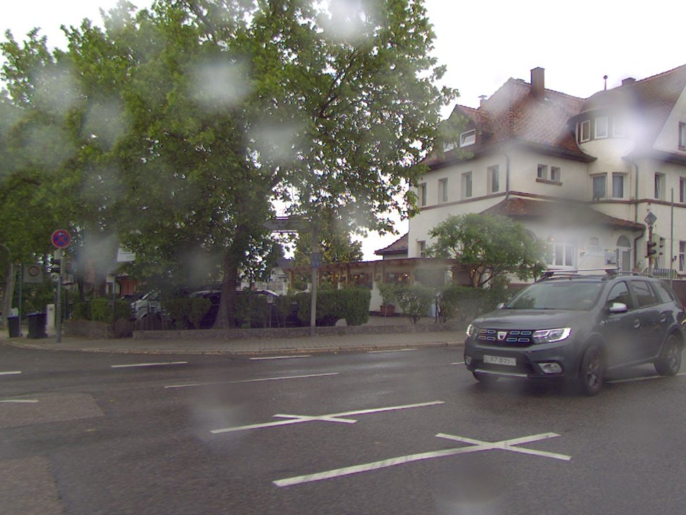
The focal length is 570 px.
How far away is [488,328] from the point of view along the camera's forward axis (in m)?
7.53

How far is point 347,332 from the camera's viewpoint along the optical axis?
54.8ft

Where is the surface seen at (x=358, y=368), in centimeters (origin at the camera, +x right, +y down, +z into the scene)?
(25, 182, 965)

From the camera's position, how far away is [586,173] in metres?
33.1

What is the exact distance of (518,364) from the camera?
24.0 ft

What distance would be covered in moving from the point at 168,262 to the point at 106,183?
3266 mm

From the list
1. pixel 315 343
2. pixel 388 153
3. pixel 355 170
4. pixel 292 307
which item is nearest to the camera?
pixel 315 343

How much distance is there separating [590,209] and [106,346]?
26063mm

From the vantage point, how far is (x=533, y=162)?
31.1 metres

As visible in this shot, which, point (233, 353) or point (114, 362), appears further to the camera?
point (233, 353)

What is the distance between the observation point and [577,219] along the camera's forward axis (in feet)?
97.4

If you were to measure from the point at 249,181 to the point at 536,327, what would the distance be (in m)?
8.70

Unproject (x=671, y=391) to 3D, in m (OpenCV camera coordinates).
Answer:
(4.18, 1.64, 7.40)

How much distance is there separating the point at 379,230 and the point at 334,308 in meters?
2.62

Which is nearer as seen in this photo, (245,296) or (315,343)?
(315,343)

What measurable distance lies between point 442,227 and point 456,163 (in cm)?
1358

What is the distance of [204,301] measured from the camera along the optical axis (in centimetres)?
1731

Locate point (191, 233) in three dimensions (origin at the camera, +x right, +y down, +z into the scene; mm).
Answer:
(-4717, -706, 17496)

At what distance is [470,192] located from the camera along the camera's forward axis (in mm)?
32501

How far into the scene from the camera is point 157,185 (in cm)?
1575

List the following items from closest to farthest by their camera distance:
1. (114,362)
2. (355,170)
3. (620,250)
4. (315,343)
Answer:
1. (114,362)
2. (315,343)
3. (355,170)
4. (620,250)

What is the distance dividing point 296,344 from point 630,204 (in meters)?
25.0

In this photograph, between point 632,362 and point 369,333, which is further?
point 369,333
